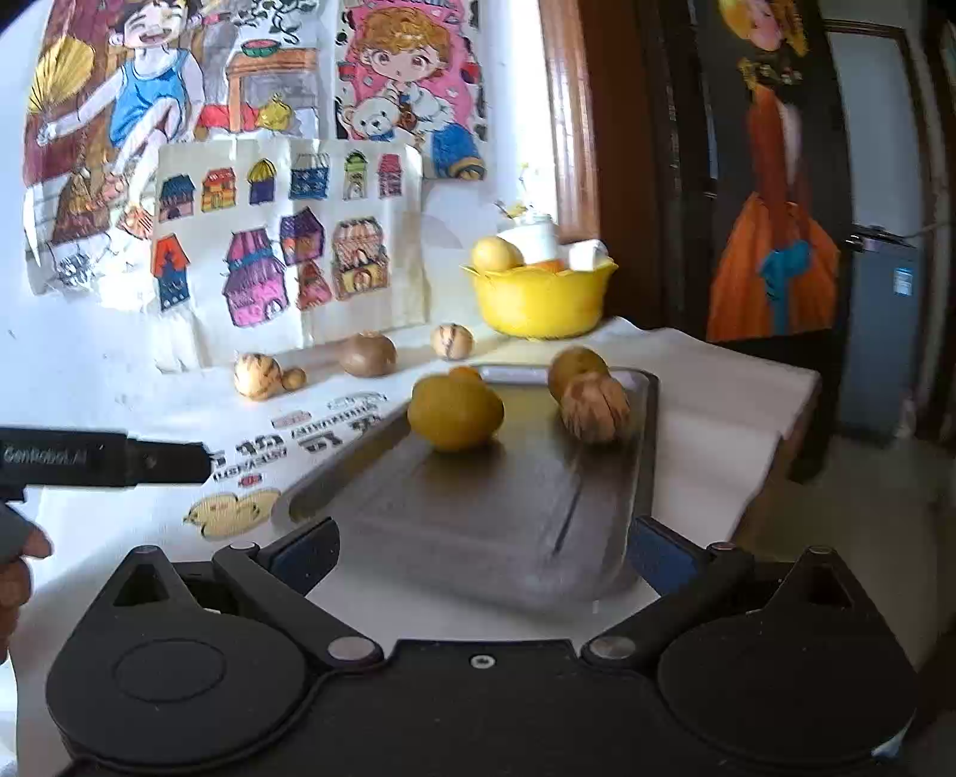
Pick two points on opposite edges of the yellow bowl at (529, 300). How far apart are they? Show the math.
Real size ≈ 16.4 cm
Opposite edges: (479, 304), (603, 298)
Apparent size = √((603 − 479)² + (304 − 298)²) = 124 px
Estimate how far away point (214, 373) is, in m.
0.44
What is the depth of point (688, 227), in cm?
74.0
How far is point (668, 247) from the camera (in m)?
0.75
